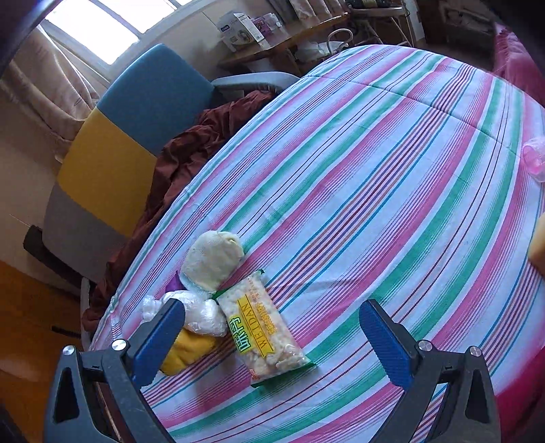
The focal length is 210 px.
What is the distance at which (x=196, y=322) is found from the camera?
0.570 ft

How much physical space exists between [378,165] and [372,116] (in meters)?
0.089

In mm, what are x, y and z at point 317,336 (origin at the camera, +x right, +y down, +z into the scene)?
(38, 82, 159)

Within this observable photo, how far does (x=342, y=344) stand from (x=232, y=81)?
797mm

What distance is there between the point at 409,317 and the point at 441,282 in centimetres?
3.8

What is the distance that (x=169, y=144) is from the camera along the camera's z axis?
0.464m

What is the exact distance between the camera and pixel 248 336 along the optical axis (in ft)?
0.546

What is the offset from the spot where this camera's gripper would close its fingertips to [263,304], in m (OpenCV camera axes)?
(-0.008, 0.021, 0.048)

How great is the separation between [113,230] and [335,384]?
1009 millimetres

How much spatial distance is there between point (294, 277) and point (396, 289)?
92 millimetres

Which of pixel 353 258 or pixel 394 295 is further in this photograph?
pixel 353 258

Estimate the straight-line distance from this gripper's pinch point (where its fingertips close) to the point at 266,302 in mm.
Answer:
53

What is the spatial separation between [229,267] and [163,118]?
765 millimetres

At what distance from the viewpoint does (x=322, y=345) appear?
0.503 feet

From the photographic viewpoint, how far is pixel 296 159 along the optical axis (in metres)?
0.251

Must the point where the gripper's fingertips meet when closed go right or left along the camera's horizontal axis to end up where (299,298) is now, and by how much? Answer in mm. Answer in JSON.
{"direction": "right", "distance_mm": 24}

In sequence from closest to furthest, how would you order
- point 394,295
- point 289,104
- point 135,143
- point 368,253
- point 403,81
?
point 394,295, point 368,253, point 403,81, point 289,104, point 135,143

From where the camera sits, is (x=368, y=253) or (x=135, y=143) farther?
(x=135, y=143)

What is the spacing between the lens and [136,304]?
31.5cm

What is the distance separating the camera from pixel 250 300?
18.3 centimetres

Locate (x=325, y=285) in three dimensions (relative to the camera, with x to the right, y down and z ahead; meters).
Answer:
(0.047, 0.040, 0.174)

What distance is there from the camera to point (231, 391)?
0.171 meters

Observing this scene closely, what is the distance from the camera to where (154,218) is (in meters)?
0.389

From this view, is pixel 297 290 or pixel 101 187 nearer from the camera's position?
pixel 297 290

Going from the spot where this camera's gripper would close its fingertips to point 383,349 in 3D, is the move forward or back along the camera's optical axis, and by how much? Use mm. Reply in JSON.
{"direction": "back", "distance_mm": 53}

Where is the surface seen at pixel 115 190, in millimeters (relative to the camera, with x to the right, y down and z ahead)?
(-653, -200, 687)

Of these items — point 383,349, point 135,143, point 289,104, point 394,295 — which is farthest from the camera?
point 135,143
